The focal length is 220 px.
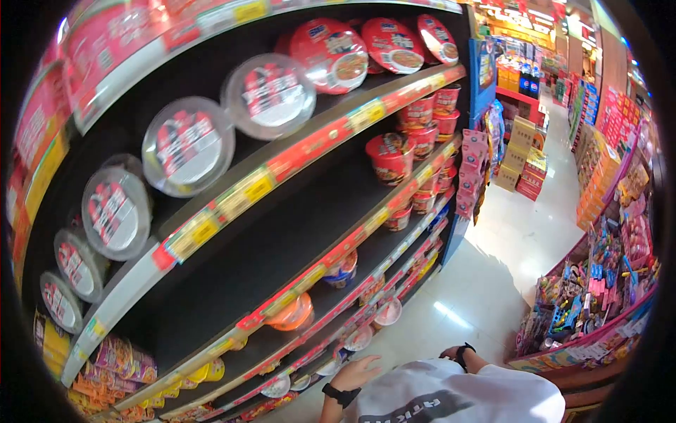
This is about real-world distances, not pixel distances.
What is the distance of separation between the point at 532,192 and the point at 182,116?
2.50 metres

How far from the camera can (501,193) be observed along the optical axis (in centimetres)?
170.3

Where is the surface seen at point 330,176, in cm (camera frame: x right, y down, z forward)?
(-2.1, -10.4, 72.5)

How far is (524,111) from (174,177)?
2591mm

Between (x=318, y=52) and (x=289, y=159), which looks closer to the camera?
(x=289, y=159)

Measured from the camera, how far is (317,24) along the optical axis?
33.1 centimetres

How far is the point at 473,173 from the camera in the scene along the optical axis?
75.9 cm

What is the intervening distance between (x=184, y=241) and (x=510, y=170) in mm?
2419

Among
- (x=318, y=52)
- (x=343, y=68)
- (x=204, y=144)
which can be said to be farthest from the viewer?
(x=343, y=68)

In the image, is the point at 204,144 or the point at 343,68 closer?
the point at 204,144

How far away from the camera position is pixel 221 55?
41.3 centimetres

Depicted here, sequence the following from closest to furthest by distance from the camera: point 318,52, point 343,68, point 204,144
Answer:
point 204,144 → point 318,52 → point 343,68

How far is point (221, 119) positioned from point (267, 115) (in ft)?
0.23

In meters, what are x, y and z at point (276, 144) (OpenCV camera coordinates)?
(-0.085, -0.088, 0.284)

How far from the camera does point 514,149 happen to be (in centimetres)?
146.0

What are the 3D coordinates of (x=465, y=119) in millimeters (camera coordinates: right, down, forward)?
(475, -325, 649)

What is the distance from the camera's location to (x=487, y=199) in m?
1.75

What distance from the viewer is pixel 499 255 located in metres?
1.36

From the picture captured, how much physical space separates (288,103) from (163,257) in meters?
0.29

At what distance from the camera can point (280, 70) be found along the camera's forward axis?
278 millimetres

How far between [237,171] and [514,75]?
226.5 centimetres

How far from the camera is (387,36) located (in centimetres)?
42.4
